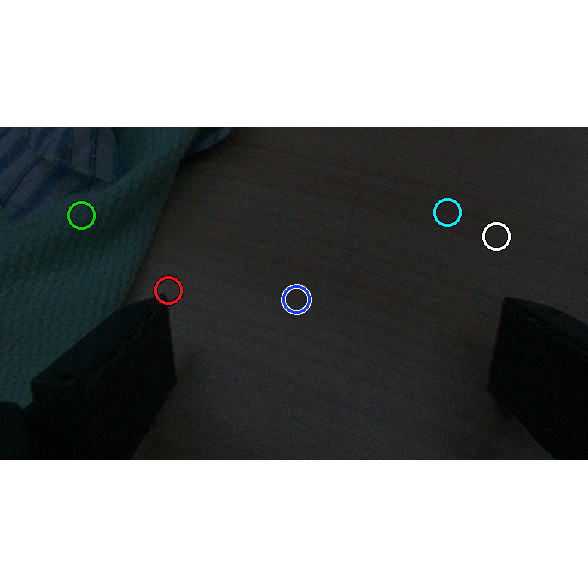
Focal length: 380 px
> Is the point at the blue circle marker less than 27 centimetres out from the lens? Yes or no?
Yes
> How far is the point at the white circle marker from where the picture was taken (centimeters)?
11.8 centimetres
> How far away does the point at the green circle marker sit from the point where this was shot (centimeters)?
11.0 centimetres
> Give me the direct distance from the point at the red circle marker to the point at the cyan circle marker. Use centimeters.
9.1 centimetres
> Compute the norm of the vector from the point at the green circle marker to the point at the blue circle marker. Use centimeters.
6.7 centimetres
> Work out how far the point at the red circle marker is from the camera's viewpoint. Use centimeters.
11.1 centimetres
